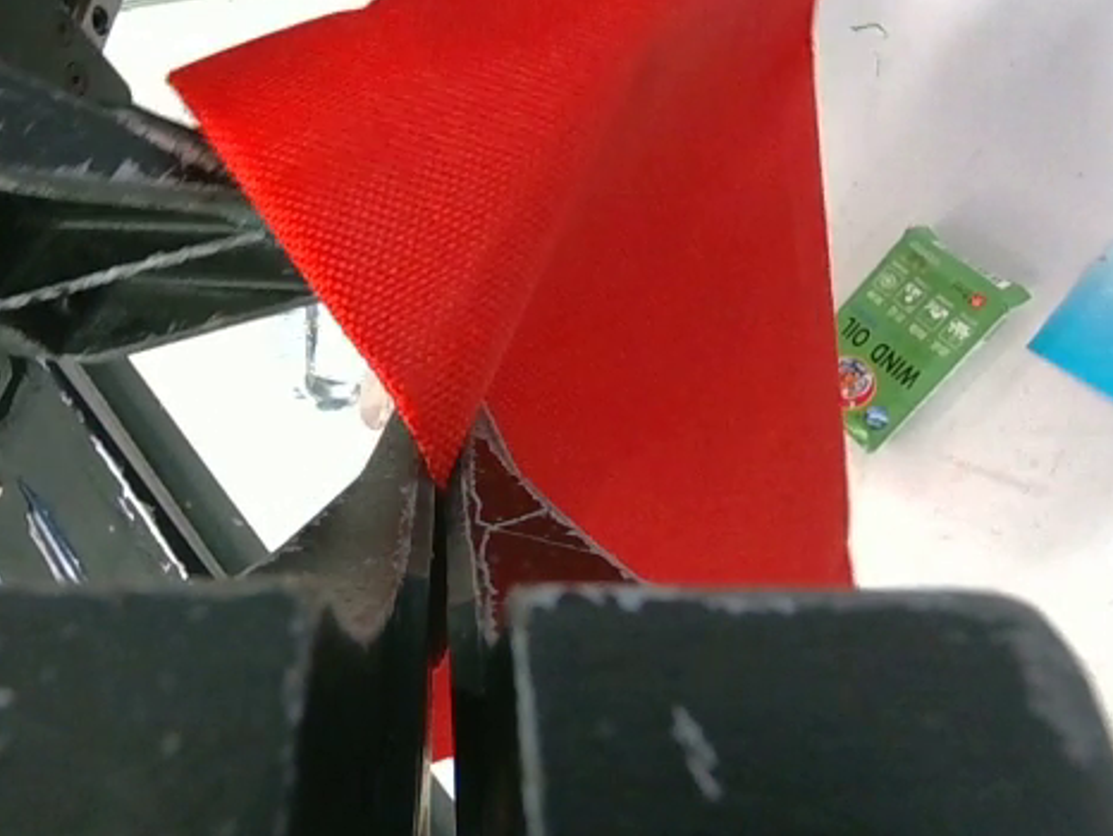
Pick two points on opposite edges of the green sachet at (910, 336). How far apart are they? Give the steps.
Physical span ≈ 3.4 cm
Opposite edges: (860, 284), (949, 375)
Span in pixels = √((949 - 860)² + (375 - 284)²) = 127 px
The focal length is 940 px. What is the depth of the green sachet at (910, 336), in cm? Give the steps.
Distance = focal length · physical span / span in pixels = 940 · 3.4 / 127 = 25.2 cm
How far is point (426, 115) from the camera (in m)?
0.123
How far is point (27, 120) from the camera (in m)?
0.119
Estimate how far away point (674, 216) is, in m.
0.177
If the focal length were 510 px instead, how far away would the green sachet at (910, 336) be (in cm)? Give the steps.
Distance = focal length · physical span / span in pixels = 510 · 3.4 / 127 = 13.7 cm
